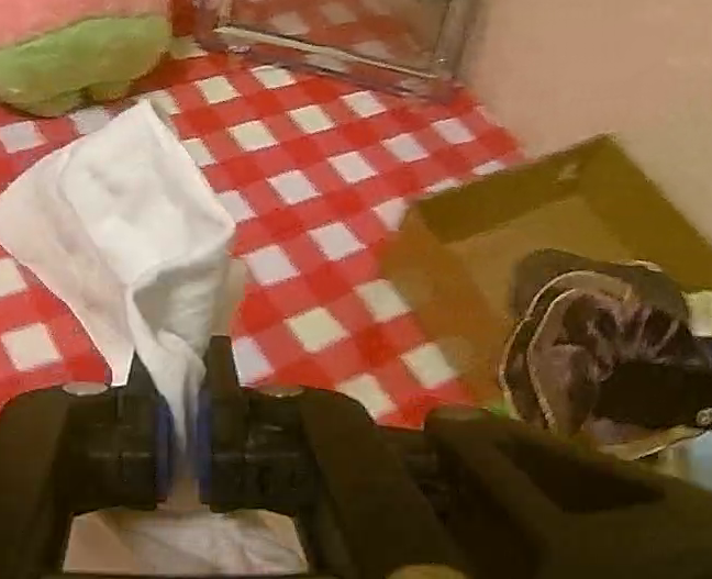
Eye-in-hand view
If you measured from the camera, would the white tissue located at x=140, y=227 or the spot at pixel x=378, y=102 be closer?
the white tissue located at x=140, y=227
Depth check: is the spot at pixel x=153, y=249 in front of the spot at pixel x=580, y=343 from the camera's point of view? Return a boolean.
true
Depth comparison between the spot at pixel x=569, y=123 and the spot at pixel x=198, y=326: which is farther?
the spot at pixel x=569, y=123
Has the spot at pixel x=491, y=6 got more than 40 centimeters of space between it and the camera? Return a boolean.
true
How far away does the spot at pixel x=169, y=185 sit from the point where this was shot?
14.3 centimeters
how far apart the white tissue located at x=140, y=227 and the spot at pixel x=198, y=326
2.2 centimeters
